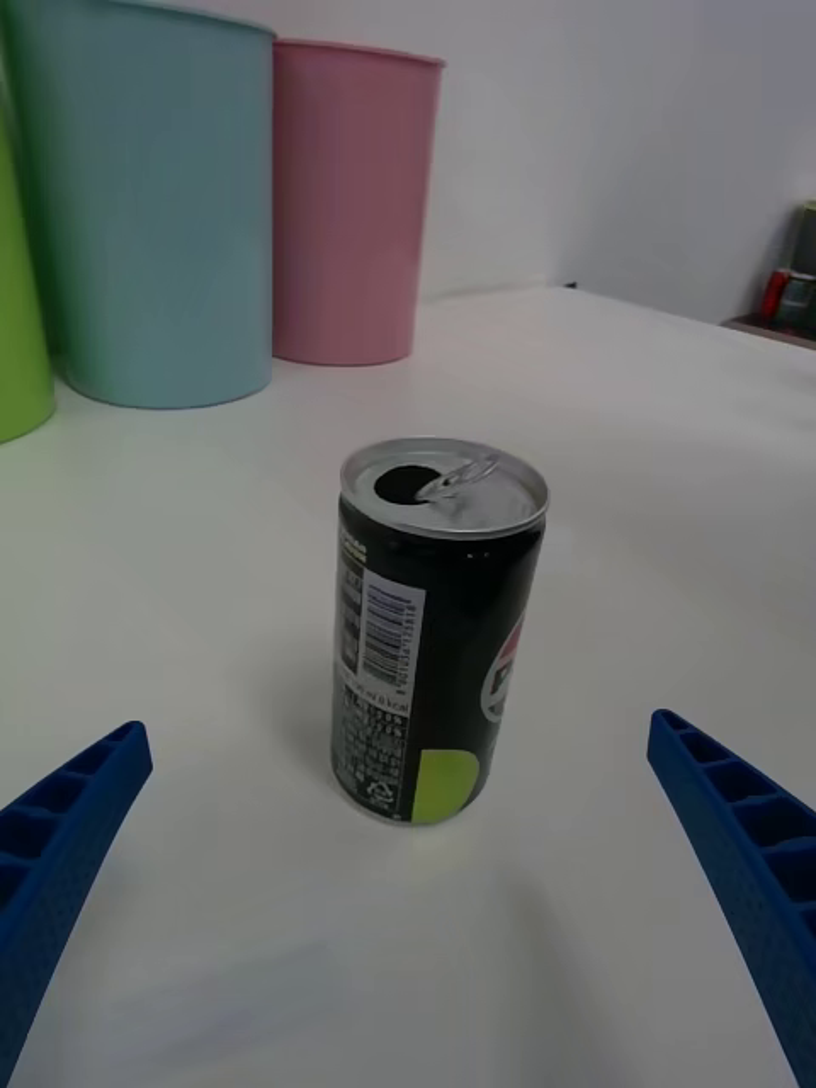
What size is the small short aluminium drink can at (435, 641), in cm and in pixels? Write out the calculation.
Real size ≈ 11.3 cm
Edges: (425, 824), (447, 439)
Size in pixels = √((447 - 425)² + (824 - 439)²) = 386 px
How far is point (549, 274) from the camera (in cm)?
93.5
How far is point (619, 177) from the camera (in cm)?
94.4
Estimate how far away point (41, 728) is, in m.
0.22
